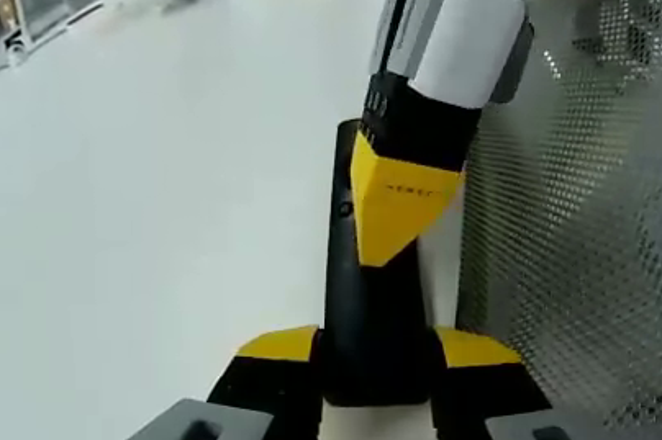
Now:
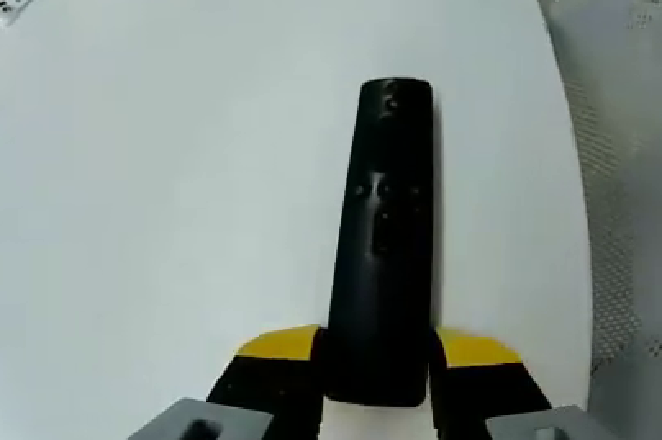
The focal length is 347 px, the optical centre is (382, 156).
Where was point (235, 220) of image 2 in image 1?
[135, 247]
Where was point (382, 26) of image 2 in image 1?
[298, 93]
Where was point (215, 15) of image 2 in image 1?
[170, 81]
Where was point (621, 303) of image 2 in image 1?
hidden
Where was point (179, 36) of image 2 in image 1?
[139, 97]
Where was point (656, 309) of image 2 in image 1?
[556, 383]
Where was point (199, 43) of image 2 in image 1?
[151, 104]
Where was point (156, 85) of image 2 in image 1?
[111, 136]
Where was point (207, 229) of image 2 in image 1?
[114, 252]
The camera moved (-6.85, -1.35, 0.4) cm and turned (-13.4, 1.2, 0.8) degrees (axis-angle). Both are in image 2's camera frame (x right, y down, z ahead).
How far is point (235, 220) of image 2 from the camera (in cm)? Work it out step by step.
In image 1: (135, 247)
Lens distortion: too large to triangulate
Depth ≈ 14.9 cm
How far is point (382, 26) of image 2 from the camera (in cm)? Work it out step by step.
In image 1: (298, 93)
Lens distortion: small
With the camera's turn undone = (298, 93) rotated by (13.4, -1.2, -0.8) degrees = (282, 4)
Shift in x = 282 - 382 = -100 px
Pixels from centre = 282 - 382 = -100 px
Depth = (focal length · move right - pixels from centre · move ahead) / shift = (347 · (-6.85) - (-100) · 0.4) / (-100) = (-2376.95 - (-40)) / (-100) = -2336.95 / (-100) = 23.4 cm
